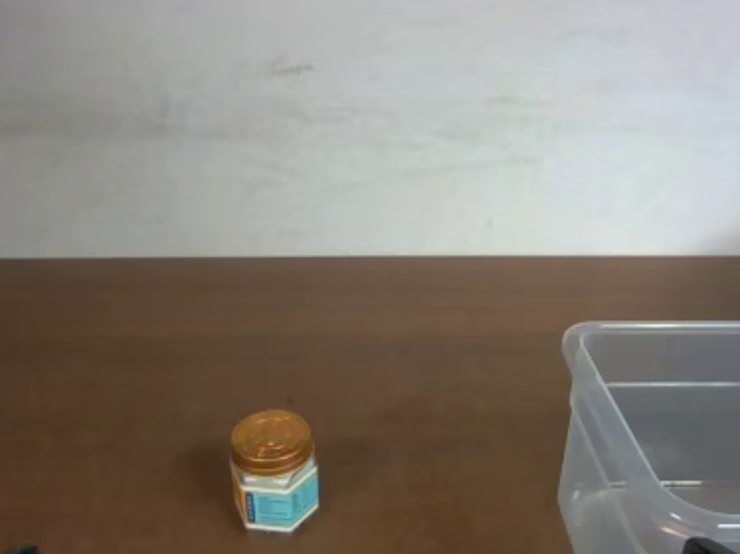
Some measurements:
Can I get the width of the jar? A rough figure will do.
Best guess: 41 mm.
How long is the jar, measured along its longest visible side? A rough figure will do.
It measures roughly 60 mm.
